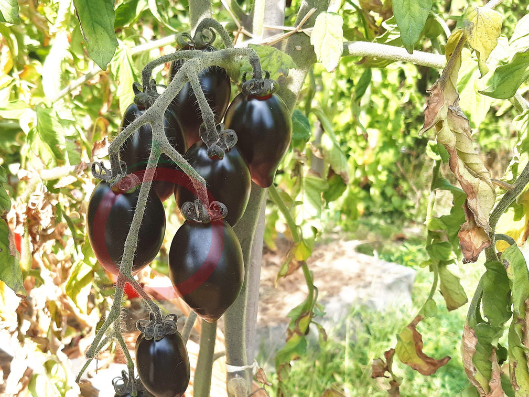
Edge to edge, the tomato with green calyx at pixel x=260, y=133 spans 3 cm.
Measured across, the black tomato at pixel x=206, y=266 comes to 3 cm.
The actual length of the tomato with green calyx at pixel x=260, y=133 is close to 4 cm.
